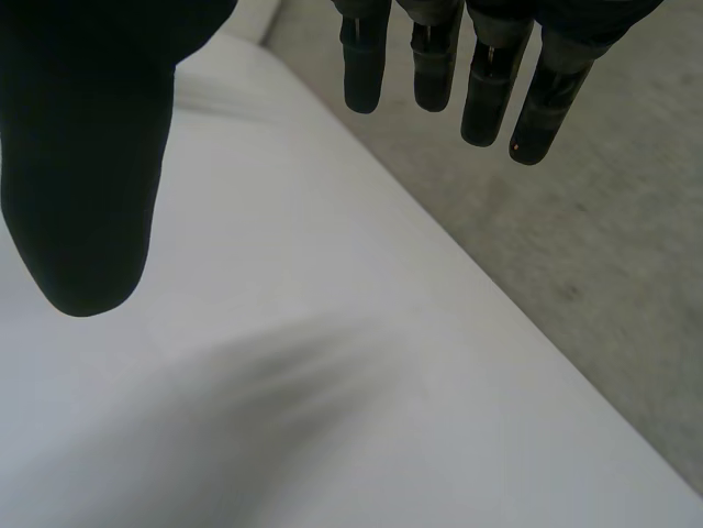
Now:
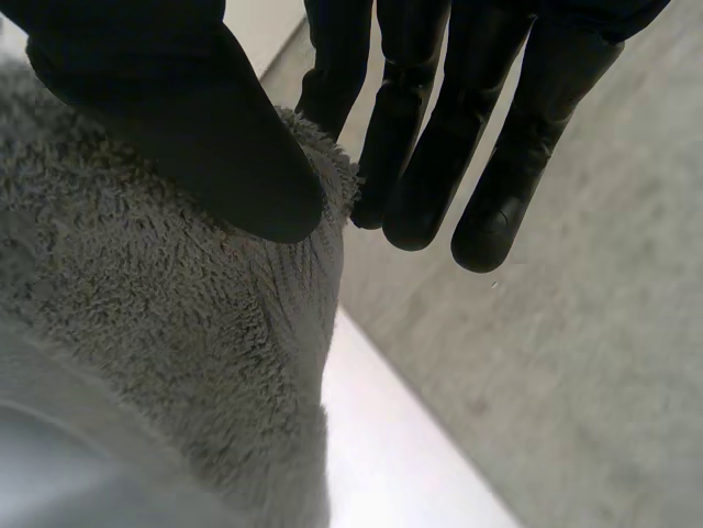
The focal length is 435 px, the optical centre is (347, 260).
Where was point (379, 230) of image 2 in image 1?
[453, 110]
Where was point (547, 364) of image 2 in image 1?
[652, 243]
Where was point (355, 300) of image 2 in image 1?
[428, 191]
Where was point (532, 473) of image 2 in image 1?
[628, 357]
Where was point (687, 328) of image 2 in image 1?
out of view
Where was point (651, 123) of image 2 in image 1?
out of view
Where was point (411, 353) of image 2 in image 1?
[493, 241]
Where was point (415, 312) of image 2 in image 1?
[497, 198]
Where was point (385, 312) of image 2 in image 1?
[462, 200]
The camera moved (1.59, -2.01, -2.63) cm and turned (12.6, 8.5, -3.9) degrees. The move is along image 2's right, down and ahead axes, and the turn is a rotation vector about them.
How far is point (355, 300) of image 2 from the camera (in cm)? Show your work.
Same point in image 1: (428, 191)
Lens distortion: small
Corrected for the turn = (428, 191) rotated by (-12.6, -8.5, 3.9) degrees = (363, 291)
Shift in y = 291 - 300 = -9 px, too small to triangulate
Depth by eye ≈ 78.5 cm
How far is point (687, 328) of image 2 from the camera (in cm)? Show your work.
Same point in image 1: out of view, so can't triangulate
Depth by eye ≈ 55.0 cm
